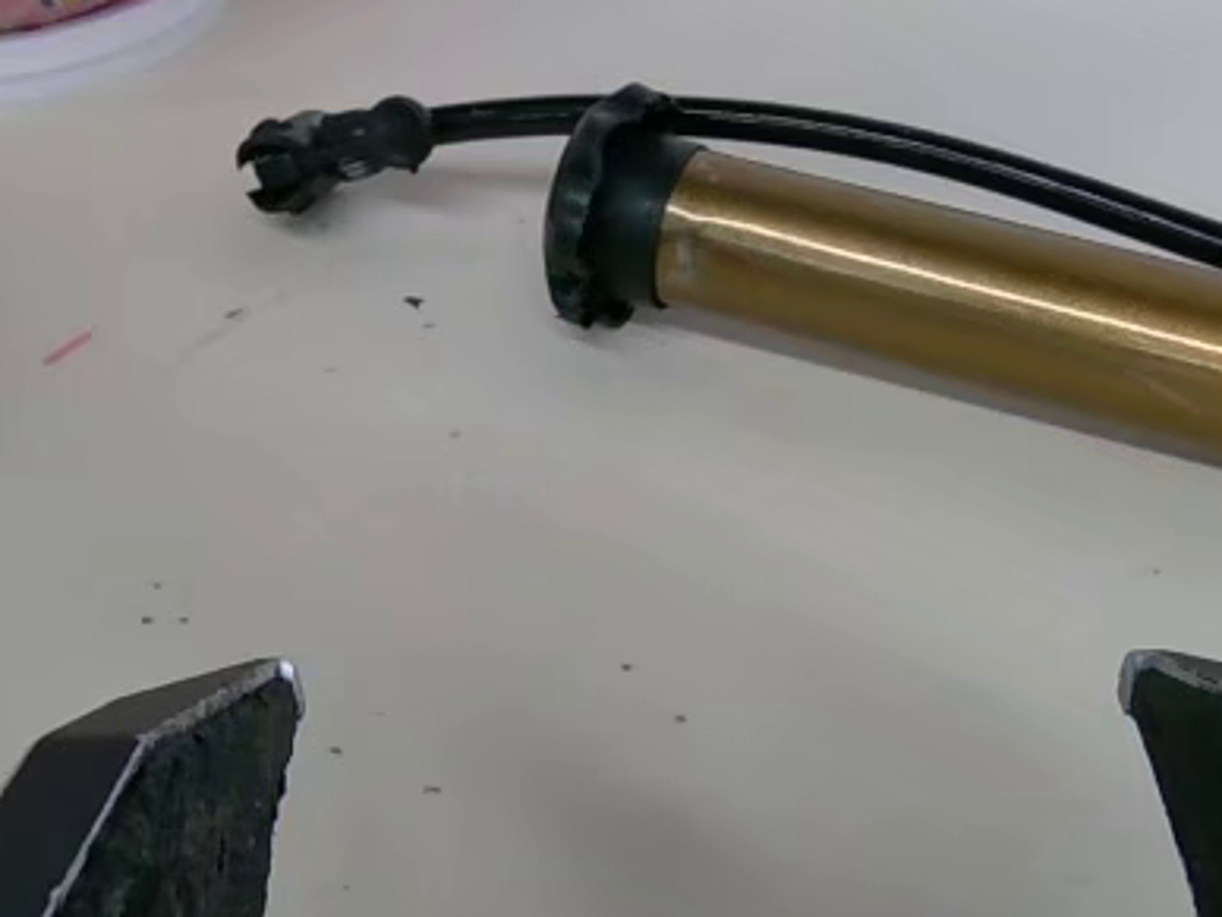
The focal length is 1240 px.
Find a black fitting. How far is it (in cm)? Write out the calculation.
Position in the image: (297, 155)
Edges: (256, 173), (434, 132)
Apparent span = √((434 − 256)² + (173 − 132)²) = 183 px
Real span ≈ 4.2 cm
Distance from the camera = focal length × real span / apparent span = 1240 × 4.2 / 183 = 28.5 cm
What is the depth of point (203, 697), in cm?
8.6
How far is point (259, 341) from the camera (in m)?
0.259
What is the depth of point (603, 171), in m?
0.243
